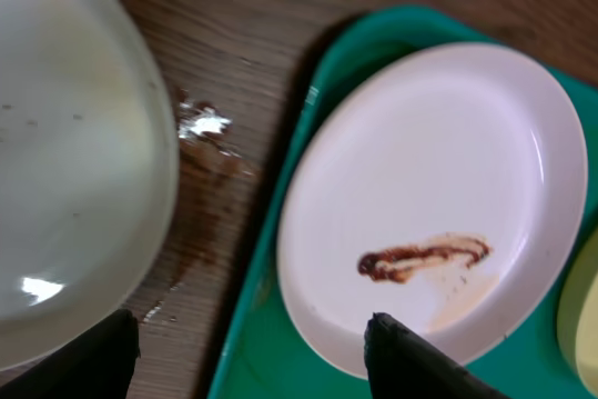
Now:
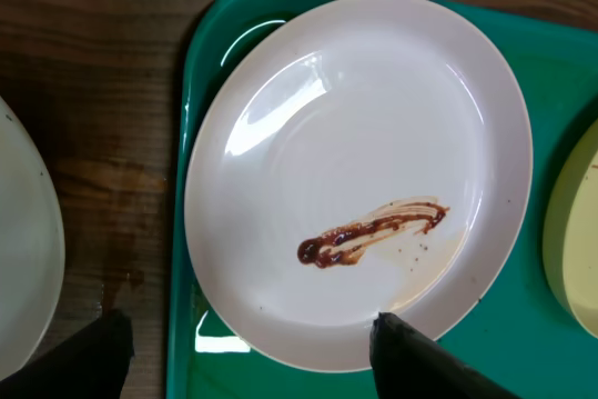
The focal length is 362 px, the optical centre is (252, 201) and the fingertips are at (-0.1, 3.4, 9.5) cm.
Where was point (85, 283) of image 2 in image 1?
[163, 254]
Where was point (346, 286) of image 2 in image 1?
[391, 301]
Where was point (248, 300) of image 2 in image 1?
[306, 298]
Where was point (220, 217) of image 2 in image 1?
[303, 217]
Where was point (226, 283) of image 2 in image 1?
[295, 279]
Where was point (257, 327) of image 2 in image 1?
[314, 324]
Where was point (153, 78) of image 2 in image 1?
[274, 76]
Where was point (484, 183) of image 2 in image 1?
[528, 233]
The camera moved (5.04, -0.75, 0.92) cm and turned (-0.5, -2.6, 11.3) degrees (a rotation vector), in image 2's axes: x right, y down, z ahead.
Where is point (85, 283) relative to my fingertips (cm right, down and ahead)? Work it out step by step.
Match in image 1: (163, 254)
Lens distortion: small
Without the rotation = (163, 254) rotated by (0.5, 2.6, -11.3) degrees = (192, 265)
Shift in x = 192 - 85 = 107 px
Pixels from centre = 192 - 252 = -60 px
Depth = (focal length · move right - pixels from centre · move ahead) / shift = (362 · 5.04 - (-60) · 0.92) / 107 = (1824.48 - (-55.2)) / 107 = 1879.68 / 107 = 17.6 cm
Right of the camera = (x - centre x) · depth / focal length = (85 - 252) · 17.6 / 362 = -8.1 cm
Down from the camera = (y - centre y) · depth / focal length = (283 - 201) · 17.6 / 362 = 4.0 cm
Offset = (right, down, depth) - fingertips = (-8.1, 4.0, 17.6) - (-0.1, 3.4, 9.5) = (-8.0, 0.6, 8.1) cm
If I closed now, would that point be between the fingertips? no
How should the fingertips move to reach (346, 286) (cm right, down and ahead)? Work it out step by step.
Match in image 1: (391, 301)
Lens distortion: small
Without the rotation = (391, 301) rotated by (0.5, 2.6, -11.3) degrees = (427, 268)
Shift in x = 427 - 346 = 81 px
Pixels from centre = 427 - 252 = 175 px
Depth = (focal length · move right - pixels from centre · move ahead) / shift = (362 · 5.04 - 175 · 0.92) / 81 = (1824.48 - 161) / 81 = 1663.48 / 81 = 20.5 cm
Right of the camera = (x - centre x) · depth / focal length = (346 - 252) · 20.5 / 362 = 5.3 cm
Down from the camera = (y - centre y) · depth / focal length = (286 - 201) · 20.5 / 362 = 4.8 cm
Offset = (right, down, depth) - fingertips = (5.3, 4.8, 20.5) - (-0.1, 3.4, 9.5) = (5.4, 1.4, 11.0) cm
If I closed now, would that point be between the fingertips? no
